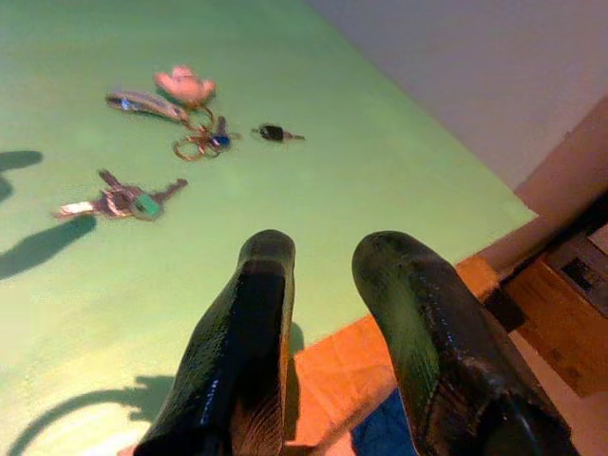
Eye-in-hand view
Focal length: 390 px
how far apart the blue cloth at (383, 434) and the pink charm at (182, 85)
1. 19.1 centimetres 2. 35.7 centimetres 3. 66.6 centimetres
3

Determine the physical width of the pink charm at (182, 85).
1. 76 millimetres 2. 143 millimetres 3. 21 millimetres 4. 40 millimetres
4

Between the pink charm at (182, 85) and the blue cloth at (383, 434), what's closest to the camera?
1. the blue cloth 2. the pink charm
2

